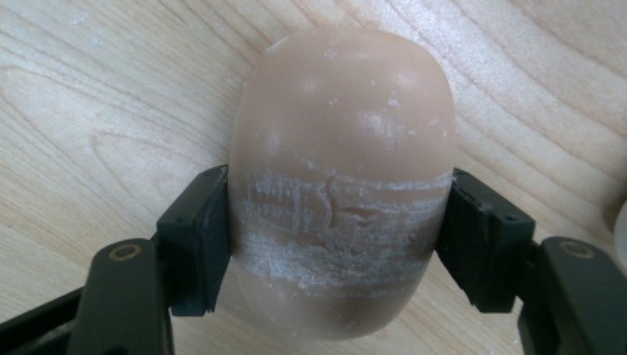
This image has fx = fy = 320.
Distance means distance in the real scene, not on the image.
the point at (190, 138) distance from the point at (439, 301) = 10.7 centimeters
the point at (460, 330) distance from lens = 12.8 centimeters
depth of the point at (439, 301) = 12.2 centimeters
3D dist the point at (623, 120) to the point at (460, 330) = 9.1 centimeters
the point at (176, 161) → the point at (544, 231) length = 12.5 centimeters
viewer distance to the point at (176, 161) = 10.0 centimeters
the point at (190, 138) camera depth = 9.7 centimeters
